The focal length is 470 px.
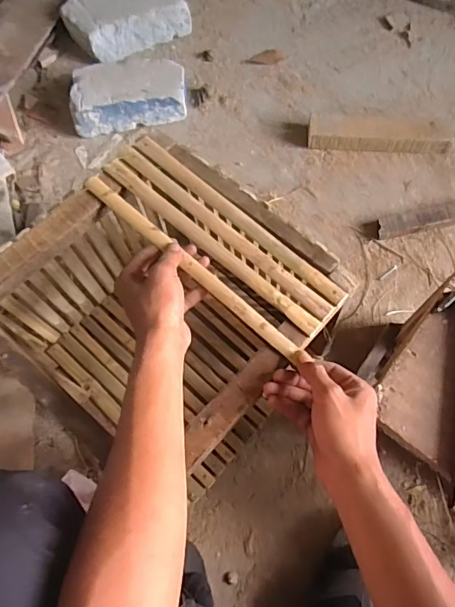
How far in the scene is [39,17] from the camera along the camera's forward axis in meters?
1.022

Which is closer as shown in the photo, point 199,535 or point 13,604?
point 13,604

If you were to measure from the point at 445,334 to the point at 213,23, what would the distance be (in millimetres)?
853

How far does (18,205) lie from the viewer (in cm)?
87.7

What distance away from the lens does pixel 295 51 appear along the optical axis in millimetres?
1006

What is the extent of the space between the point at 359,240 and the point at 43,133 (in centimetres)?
62.3

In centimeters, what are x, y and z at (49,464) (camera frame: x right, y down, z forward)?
(-26.3, 24.2, 71.7)

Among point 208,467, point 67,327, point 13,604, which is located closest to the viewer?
point 13,604

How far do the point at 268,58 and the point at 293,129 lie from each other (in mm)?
191

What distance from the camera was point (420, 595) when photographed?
32.4cm

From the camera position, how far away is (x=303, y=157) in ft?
2.968

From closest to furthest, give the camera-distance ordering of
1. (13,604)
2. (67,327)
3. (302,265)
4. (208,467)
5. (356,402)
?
(13,604), (356,402), (302,265), (208,467), (67,327)

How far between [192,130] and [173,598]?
81.5 centimetres

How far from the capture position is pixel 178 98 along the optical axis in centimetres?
90.1

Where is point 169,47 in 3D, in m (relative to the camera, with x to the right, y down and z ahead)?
(-0.115, -0.526, 1.016)

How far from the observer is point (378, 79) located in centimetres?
96.5

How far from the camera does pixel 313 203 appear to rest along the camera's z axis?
862 mm

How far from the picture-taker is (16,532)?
0.326 m

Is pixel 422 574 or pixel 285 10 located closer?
pixel 422 574

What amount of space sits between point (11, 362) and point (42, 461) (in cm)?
29.1

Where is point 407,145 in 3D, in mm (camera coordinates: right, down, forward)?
(342, -297, 883)

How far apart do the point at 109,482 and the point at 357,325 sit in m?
0.528

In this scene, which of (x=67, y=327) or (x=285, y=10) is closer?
(x=67, y=327)
